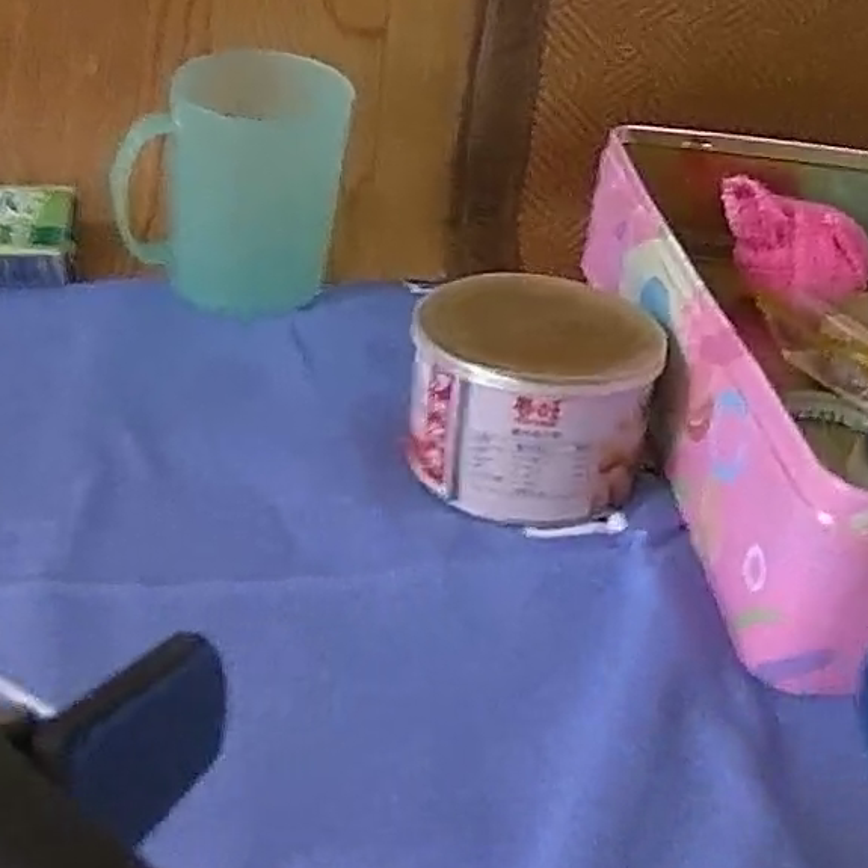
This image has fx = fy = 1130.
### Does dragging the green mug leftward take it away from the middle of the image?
yes

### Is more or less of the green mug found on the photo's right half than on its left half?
less

